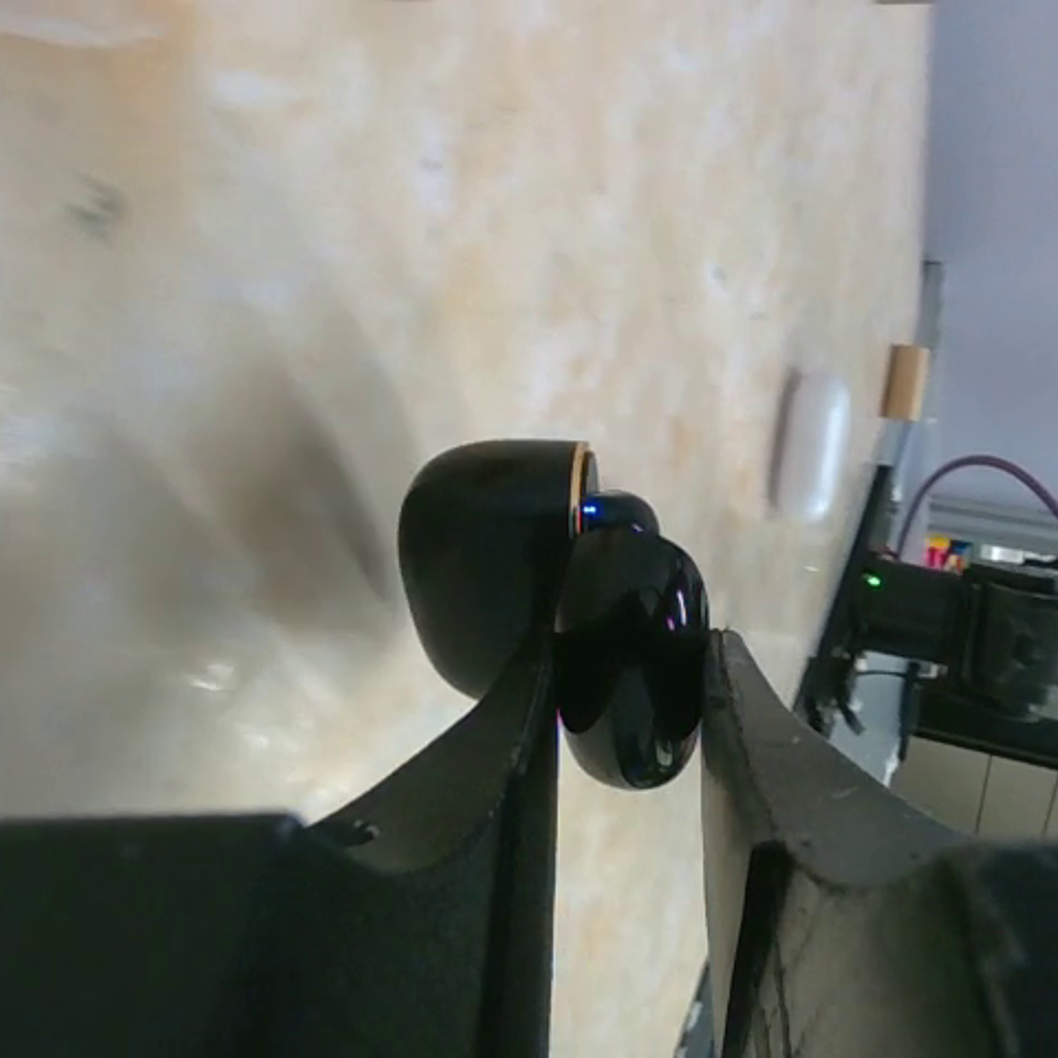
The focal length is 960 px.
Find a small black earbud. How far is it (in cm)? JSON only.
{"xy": [631, 605], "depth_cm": 12.6}
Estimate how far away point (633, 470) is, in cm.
27.0
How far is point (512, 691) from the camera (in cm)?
11.5
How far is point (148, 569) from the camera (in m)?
0.13
